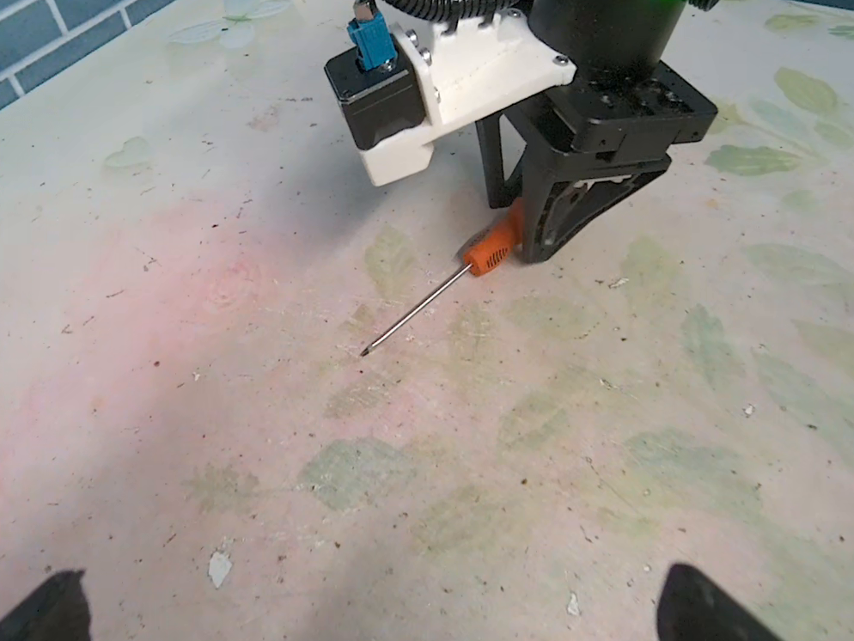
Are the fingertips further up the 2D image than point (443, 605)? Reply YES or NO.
YES.

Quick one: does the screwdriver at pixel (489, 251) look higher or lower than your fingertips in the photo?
Higher.

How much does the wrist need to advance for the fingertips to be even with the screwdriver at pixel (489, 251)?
Approximately 214 mm.

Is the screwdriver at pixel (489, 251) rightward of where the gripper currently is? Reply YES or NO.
YES.

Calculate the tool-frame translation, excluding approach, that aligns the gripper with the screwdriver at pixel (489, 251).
Right 67 mm, down 52 mm.

